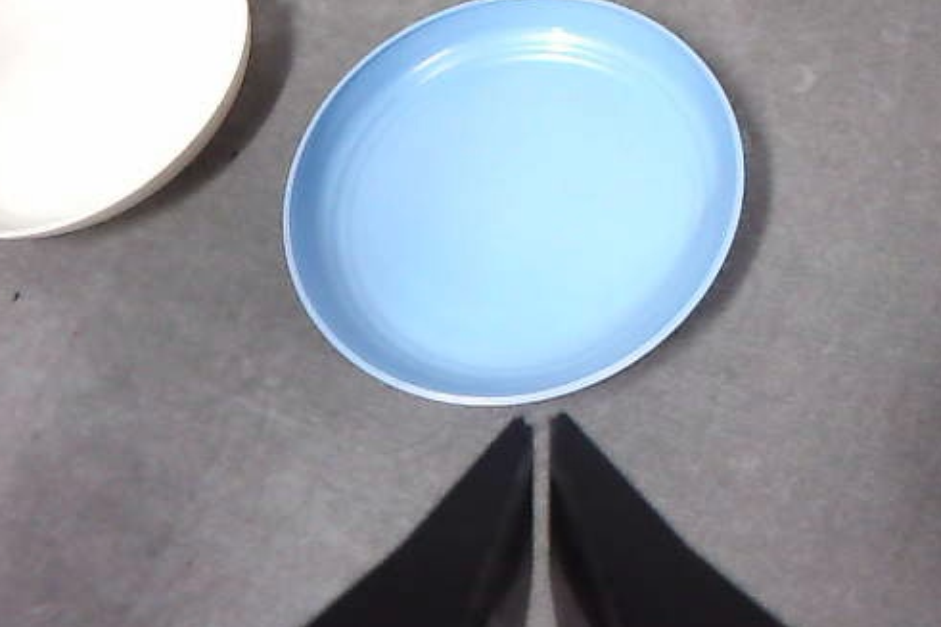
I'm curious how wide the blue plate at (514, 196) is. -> 7.8 in
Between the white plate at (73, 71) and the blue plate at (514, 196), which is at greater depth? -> the white plate
